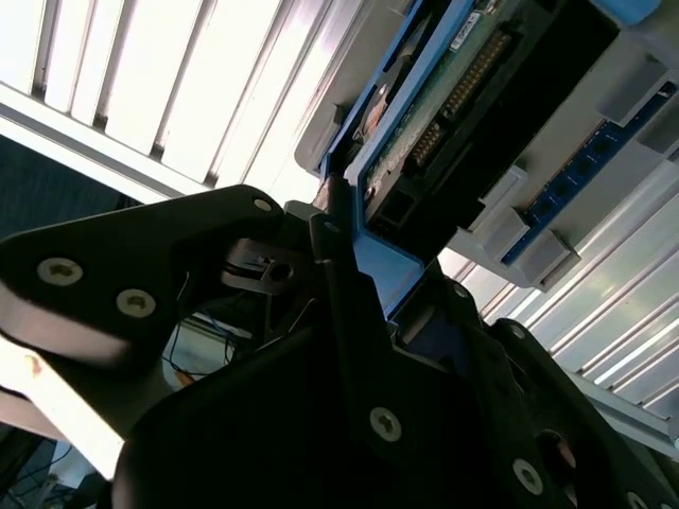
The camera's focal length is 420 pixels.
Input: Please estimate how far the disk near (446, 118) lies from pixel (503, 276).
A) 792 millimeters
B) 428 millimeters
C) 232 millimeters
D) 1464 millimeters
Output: C)
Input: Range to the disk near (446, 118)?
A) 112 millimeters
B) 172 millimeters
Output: A)
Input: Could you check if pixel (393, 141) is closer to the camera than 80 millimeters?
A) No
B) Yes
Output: A)
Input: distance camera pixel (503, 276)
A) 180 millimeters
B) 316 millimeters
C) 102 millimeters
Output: B)
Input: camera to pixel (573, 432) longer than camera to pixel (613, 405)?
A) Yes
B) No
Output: B)
